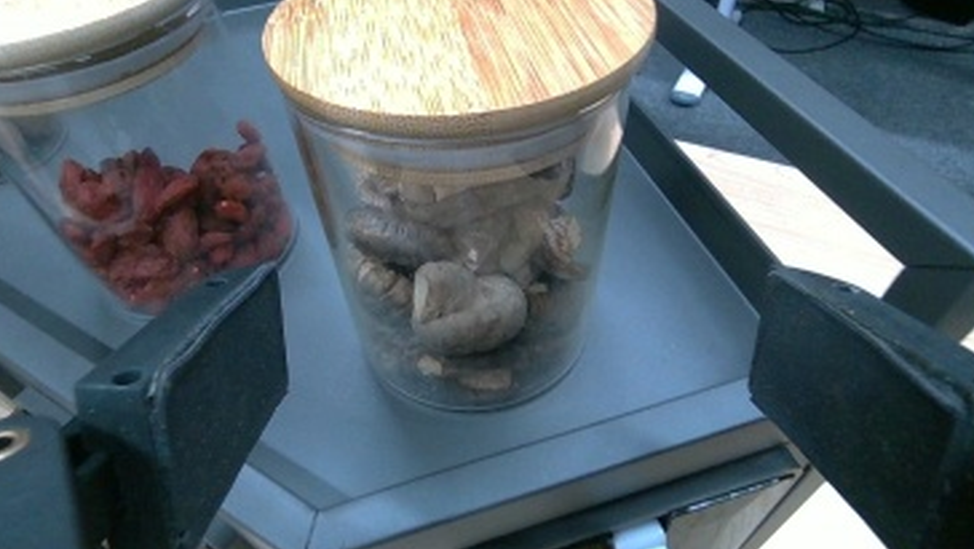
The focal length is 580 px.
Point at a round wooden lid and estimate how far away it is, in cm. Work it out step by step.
Pixel: (453, 38)
Edge pixels: (263, 37), (651, 37)
Apparent size = 651 - 263 = 388 px
Actual size ≈ 6.4 cm
Distance from the camera = focal length · actual size / apparent size = 580 · 6.4 / 388 = 9.6 cm
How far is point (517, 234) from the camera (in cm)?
10.5
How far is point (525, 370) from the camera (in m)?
0.137
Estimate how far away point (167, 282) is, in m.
0.159
